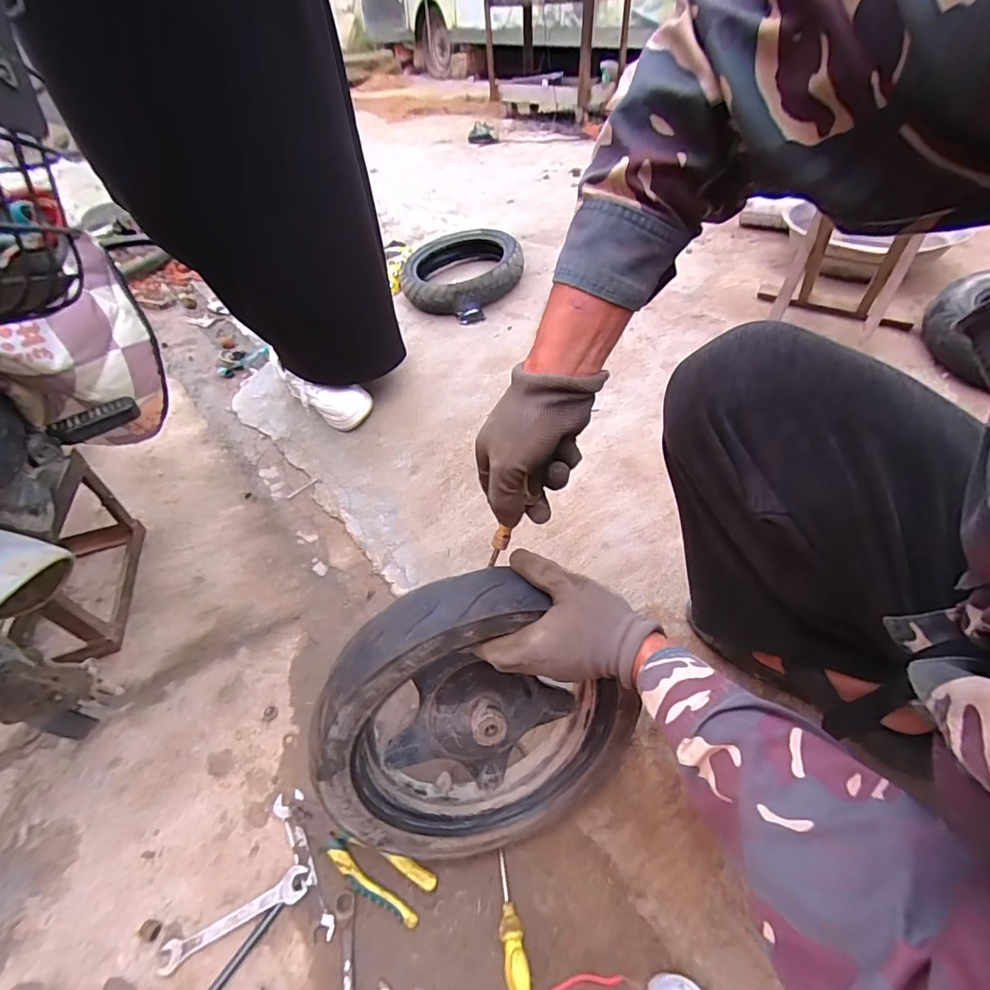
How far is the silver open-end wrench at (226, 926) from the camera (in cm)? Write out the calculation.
Opposite edges: (156, 969), (313, 874)
True size across the line of sight ≈ 19.8 cm
Size in pixels = √((313 - 156)² + (969 - 874)²) = 184 px
Focal length ≈ 480 px
Distance from the camera = focal length · true size / size in pixels = 480 · 19.8 / 184 = 51.7 cm
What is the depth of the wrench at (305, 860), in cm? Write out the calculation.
Opposite edges: (285, 796), (324, 941)
True size across the line of sight ≈ 17.5 cm
Size in pixels = √((324 - 285)² + (941 - 796)²) = 150 px
Distance from the camera = focal length · true size / size in pixels = 480 · 17.5 / 150 = 56.0 cm
